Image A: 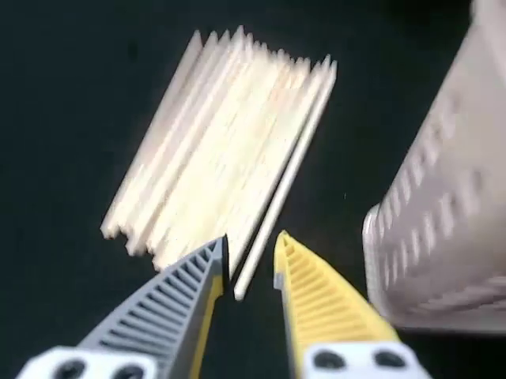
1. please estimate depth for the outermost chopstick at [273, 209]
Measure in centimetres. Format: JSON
{"result_cm": 23.1}
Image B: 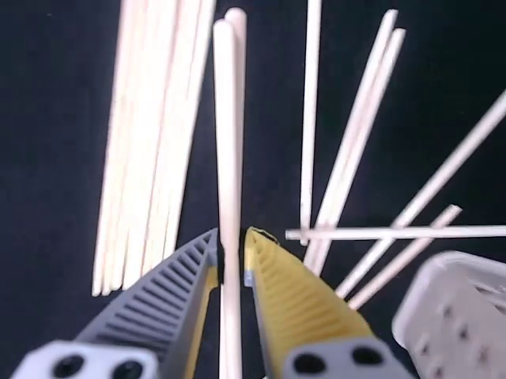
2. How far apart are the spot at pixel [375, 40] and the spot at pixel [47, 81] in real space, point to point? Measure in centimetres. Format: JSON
{"result_cm": 15.7}
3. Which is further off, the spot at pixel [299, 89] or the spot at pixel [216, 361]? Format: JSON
{"result": "spot at pixel [216, 361]"}
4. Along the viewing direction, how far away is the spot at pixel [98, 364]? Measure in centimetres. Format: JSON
{"result_cm": 6.8}
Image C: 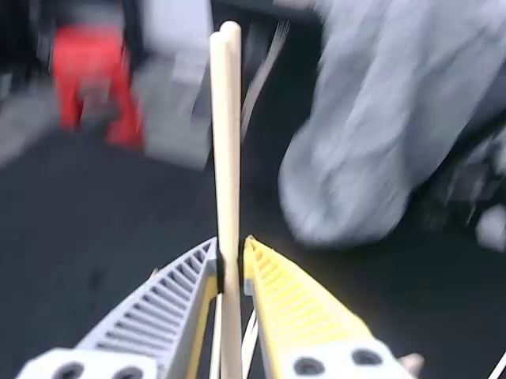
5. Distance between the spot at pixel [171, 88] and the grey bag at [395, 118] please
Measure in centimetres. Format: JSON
{"result_cm": 156.3}
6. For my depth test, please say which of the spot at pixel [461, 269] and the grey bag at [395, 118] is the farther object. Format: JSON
{"result": "spot at pixel [461, 269]"}
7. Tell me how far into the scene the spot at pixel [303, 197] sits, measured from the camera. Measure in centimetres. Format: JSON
{"result_cm": 41.1}
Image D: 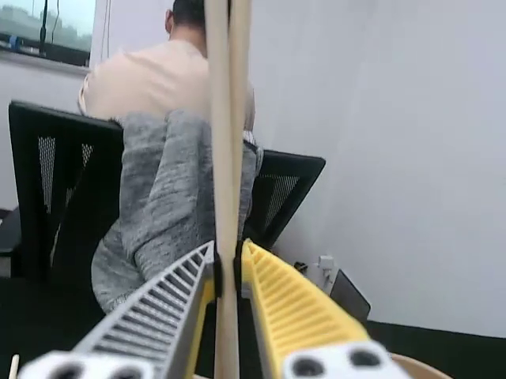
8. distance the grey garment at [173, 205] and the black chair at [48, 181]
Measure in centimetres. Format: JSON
{"result_cm": 22.3}
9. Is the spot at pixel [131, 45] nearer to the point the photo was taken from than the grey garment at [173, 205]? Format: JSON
{"result": false}
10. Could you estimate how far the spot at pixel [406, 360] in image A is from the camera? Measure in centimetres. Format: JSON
{"result_cm": 7.2}
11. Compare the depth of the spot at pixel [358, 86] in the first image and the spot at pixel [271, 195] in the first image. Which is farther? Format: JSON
{"result": "spot at pixel [358, 86] in the first image"}
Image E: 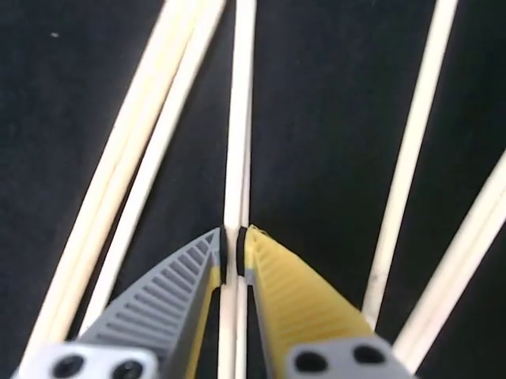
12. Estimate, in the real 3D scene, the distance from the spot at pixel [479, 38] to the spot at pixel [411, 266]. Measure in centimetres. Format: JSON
{"result_cm": 7.9}
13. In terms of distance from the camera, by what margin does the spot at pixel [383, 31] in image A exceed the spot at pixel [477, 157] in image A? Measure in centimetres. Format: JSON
{"result_cm": 21.0}
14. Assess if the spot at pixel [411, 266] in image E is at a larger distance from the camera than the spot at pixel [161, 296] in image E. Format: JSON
{"result": true}
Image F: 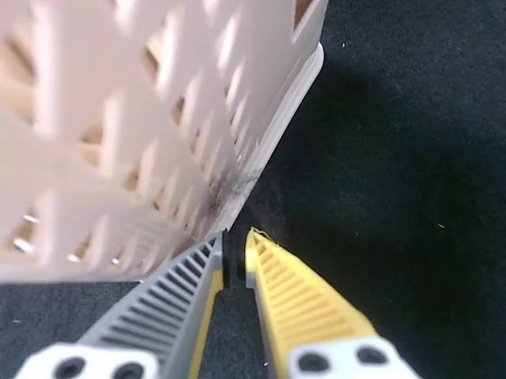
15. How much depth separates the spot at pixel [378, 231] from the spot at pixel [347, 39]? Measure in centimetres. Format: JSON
{"result_cm": 2.6}
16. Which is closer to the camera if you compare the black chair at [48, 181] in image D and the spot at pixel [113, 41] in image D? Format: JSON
{"result": "black chair at [48, 181] in image D"}
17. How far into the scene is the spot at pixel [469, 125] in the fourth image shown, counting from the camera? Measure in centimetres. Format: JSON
{"result_cm": 98.8}
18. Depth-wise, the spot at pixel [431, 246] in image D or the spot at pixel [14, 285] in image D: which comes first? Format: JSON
{"result": "spot at pixel [14, 285] in image D"}
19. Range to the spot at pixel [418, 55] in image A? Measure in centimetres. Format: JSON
{"result_cm": 28.9}
